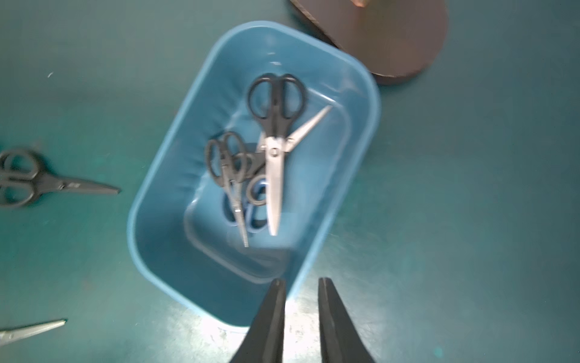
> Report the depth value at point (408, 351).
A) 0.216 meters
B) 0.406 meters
A
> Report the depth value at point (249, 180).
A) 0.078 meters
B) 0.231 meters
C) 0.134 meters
B
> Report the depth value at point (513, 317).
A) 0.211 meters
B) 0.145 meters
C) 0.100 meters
A
